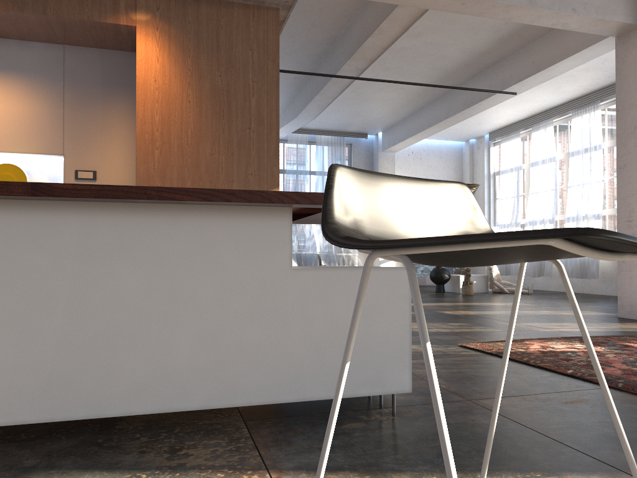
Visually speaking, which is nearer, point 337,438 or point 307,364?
point 337,438

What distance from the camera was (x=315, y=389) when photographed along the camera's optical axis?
2.29 m

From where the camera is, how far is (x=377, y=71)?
31.4 ft

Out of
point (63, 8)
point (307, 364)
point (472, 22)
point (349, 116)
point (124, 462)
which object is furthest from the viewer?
point (349, 116)

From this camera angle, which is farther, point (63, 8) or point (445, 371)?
point (63, 8)

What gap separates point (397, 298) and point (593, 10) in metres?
5.27

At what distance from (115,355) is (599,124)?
10841 mm

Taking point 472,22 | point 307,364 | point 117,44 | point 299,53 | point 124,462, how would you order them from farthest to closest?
point 299,53
point 472,22
point 117,44
point 307,364
point 124,462

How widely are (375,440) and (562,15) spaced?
5.59 m

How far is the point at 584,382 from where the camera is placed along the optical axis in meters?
3.10

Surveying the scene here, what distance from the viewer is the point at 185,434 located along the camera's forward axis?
219 cm

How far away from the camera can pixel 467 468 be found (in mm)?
1827

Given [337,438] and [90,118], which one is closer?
[337,438]

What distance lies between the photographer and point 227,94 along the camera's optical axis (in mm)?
4285

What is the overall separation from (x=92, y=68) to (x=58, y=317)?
3203 millimetres

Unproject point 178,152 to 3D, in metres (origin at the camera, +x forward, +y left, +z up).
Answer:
(4.17, 1.24, 0.75)

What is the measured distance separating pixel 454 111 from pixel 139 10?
7.50 meters

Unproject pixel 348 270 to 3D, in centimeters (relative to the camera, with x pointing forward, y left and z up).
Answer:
(235, -3, -8)

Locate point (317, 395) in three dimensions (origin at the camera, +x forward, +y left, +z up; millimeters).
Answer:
(2297, 101, -602)

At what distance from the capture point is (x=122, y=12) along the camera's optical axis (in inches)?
160

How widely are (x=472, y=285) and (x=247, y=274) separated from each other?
9.17 meters

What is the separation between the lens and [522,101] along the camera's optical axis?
1138 centimetres

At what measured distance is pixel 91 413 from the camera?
80.2 inches
